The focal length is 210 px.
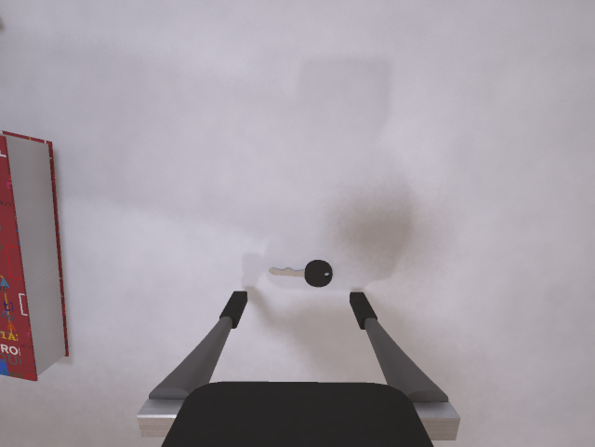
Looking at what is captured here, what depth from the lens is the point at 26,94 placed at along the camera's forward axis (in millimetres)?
131

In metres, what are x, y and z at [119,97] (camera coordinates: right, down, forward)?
(-0.111, -0.079, 0.129)

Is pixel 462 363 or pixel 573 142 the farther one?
pixel 462 363

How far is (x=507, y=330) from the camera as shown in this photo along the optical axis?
0.163 m

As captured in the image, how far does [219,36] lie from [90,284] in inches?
7.89

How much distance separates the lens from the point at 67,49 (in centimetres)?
12.4

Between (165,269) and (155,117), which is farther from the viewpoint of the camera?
(165,269)

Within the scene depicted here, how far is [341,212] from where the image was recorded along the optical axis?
143mm

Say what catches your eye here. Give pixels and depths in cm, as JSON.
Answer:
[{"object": "key", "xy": [310, 273], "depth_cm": 15.2}]

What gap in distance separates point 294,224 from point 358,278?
0.063 meters

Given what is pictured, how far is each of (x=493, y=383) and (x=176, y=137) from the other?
313 millimetres

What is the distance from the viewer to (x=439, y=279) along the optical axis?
154mm

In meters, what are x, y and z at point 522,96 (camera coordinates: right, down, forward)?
(0.133, -0.075, 0.123)

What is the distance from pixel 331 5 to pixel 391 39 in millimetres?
38

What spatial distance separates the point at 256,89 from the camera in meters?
0.126

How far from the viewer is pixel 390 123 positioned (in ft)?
0.422

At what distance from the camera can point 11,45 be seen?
12.4 centimetres

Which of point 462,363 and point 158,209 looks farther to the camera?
point 462,363
